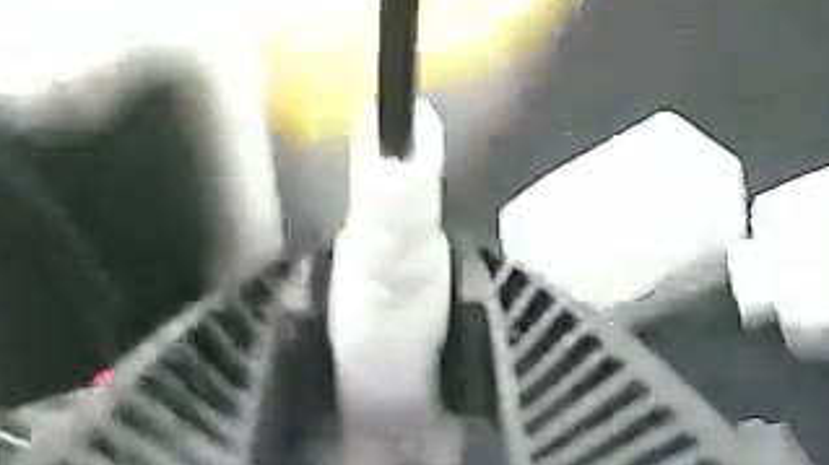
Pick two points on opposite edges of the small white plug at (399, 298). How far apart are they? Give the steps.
Real size ~ 1.2 cm
Edges: (328, 298), (450, 298)
Size in pixels = 450 - 328 = 122 px
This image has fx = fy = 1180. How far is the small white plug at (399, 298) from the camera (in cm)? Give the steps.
Distance = focal length * real size / size in pixels = 1180 * 1.2 / 122 = 11.6 cm
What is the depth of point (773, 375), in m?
0.248
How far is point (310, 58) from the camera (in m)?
0.132
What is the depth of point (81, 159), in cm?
11.1
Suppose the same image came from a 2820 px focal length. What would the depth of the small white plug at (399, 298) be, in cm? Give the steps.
Distance = focal length * real size / size in pixels = 2820 * 1.2 / 122 = 27.7 cm
